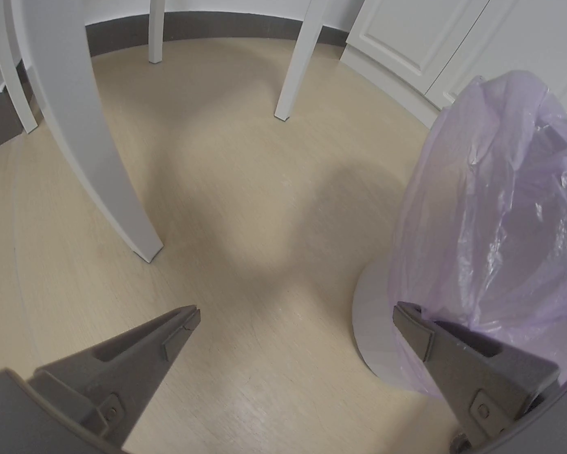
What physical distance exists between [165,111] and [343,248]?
37.2 centimetres

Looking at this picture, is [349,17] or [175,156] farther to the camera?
[349,17]

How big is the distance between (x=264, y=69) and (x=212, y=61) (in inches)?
5.61

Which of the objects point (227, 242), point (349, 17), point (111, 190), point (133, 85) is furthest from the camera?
point (349, 17)

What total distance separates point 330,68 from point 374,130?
38.1cm

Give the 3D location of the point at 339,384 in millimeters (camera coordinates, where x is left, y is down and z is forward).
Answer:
(-58, 171, 196)

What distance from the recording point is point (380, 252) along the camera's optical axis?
0.971ft

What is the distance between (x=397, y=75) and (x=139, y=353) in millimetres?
940

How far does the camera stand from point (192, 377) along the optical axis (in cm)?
16.8

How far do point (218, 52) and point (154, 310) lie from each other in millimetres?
656

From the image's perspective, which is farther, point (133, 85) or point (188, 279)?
point (133, 85)

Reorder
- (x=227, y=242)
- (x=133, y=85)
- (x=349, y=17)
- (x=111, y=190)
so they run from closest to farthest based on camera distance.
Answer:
(x=111, y=190) → (x=227, y=242) → (x=133, y=85) → (x=349, y=17)

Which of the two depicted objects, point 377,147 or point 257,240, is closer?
point 257,240

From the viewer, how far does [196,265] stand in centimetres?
22.0

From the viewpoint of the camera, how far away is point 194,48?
1.525ft

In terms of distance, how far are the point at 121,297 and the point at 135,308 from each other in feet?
0.062

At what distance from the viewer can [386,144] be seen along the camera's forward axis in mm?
460

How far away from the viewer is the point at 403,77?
58.5 centimetres

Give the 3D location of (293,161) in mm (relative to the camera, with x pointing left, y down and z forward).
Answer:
(-16, -106, 334)

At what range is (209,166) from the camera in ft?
0.932

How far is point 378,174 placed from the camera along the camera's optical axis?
1.266 ft

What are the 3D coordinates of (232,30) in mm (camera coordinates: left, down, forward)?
(189, -683, 547)

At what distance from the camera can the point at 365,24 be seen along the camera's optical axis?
1.829 feet
